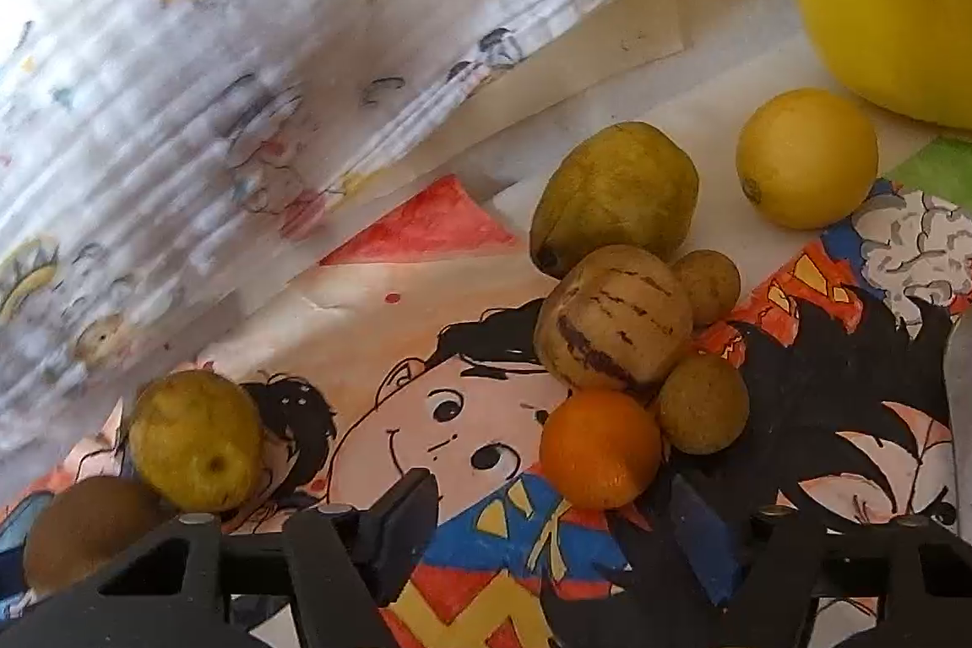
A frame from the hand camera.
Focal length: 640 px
Prompt: How far should the jaws open to grab the small orange mandarin?
A. 107 mm B. 32 mm C. 59 mm
Response: B

Prompt: Distance of the brown kiwi seen at (x=92, y=520) from the lens?
A. 166 mm B. 18 mm C. 79 mm D. 38 mm
Response: A

Prompt: What's the camera depth reading for the yellow lemon seen at (x=810, y=146)?
A. 426 mm B. 210 mm
Response: B

